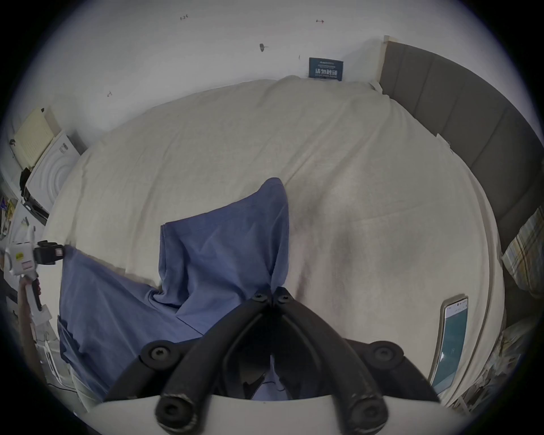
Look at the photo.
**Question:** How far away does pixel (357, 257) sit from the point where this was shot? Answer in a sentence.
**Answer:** Relative to the camera, pixel (357, 257) sits at a depth of 0.158m.

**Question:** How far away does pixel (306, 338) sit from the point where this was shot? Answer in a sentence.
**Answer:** Relative to the camera, pixel (306, 338) sits at a depth of 0.056m.

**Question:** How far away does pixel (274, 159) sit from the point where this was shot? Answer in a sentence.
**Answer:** Relative to the camera, pixel (274, 159) sits at a depth of 0.238m.

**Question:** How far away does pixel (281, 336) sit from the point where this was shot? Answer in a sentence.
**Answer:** Relative to the camera, pixel (281, 336) sits at a depth of 0.076m.

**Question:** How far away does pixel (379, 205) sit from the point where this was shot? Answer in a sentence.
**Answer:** Relative to the camera, pixel (379, 205) sits at a depth of 0.184m.

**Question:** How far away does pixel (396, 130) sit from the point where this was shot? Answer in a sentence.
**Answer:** Relative to the camera, pixel (396, 130) sits at a depth of 0.266m.

